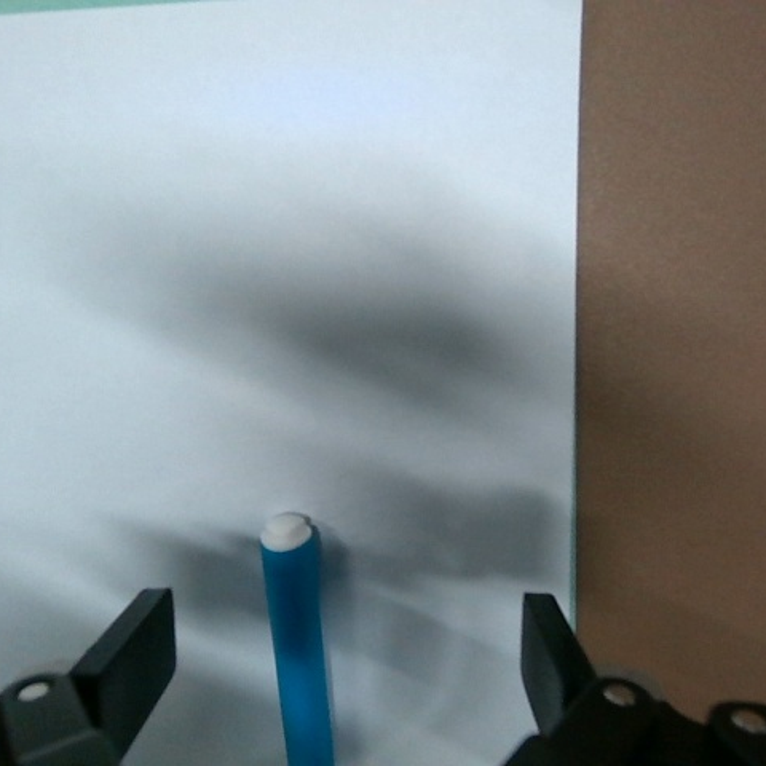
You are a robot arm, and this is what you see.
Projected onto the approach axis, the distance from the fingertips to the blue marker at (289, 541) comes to two centimetres.
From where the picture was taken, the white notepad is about seventeen centimetres away.
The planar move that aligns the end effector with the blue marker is two centimetres left and one centimetre up.
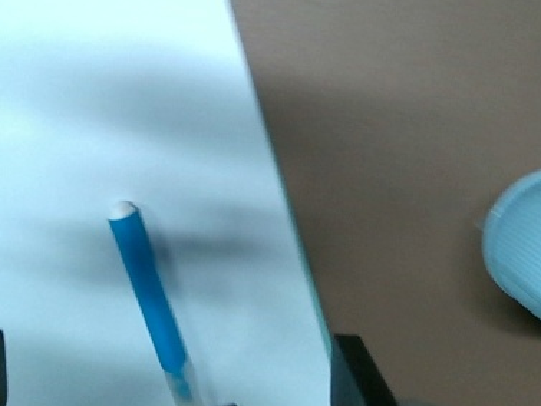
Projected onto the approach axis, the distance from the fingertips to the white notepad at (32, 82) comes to fourteen centimetres.
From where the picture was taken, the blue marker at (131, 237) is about thirty centimetres away.
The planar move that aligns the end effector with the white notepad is eight centimetres left and eight centimetres up.
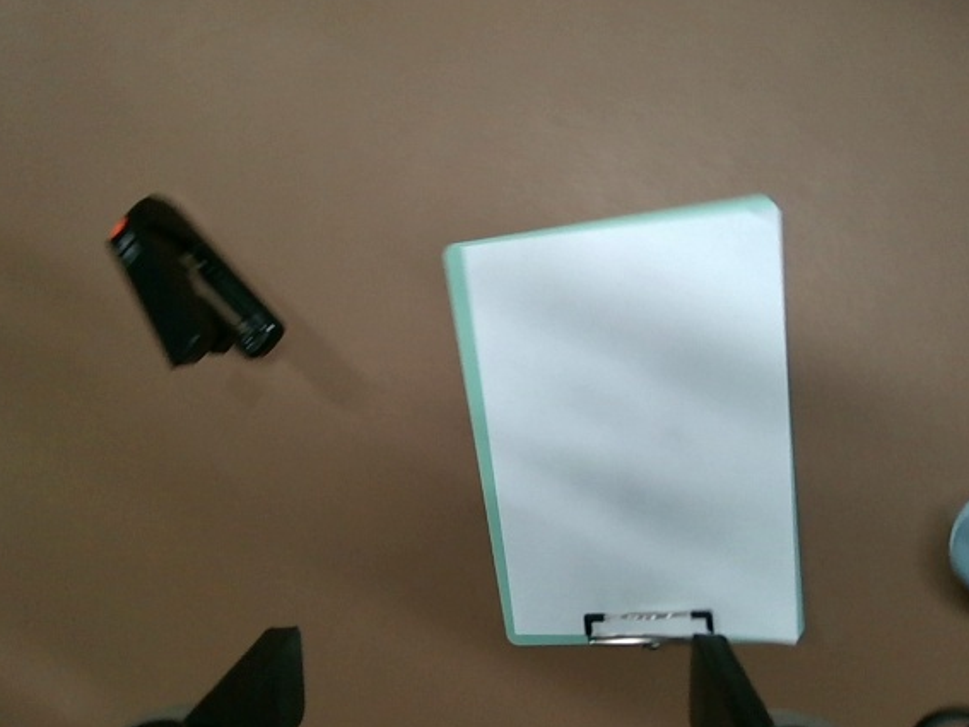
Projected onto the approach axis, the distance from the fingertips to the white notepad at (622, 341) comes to thirty centimetres.
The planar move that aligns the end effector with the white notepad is seven centimetres right and seven centimetres up.
